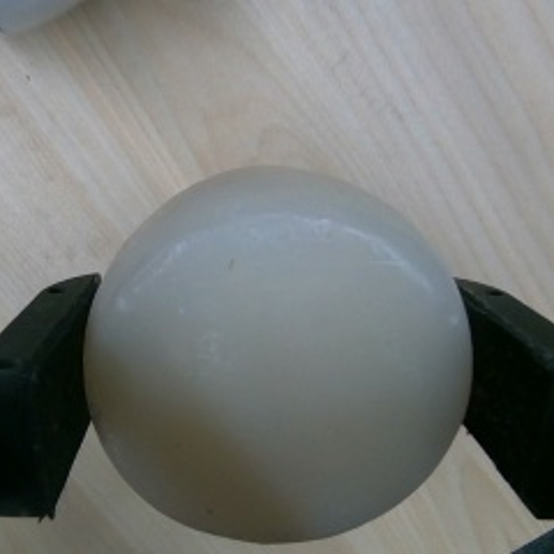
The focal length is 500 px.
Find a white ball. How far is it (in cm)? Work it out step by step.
Location: (278, 352)
Endpoints: (86, 355), (469, 355)
Apparent span = 469 − 86 = 383 px
Real span ≈ 6.2 cm
Distance = focal length × real span / apparent span = 500 × 6.2 / 383 = 8.1 cm
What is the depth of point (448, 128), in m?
0.189
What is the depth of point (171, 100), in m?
0.181
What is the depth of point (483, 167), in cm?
19.4
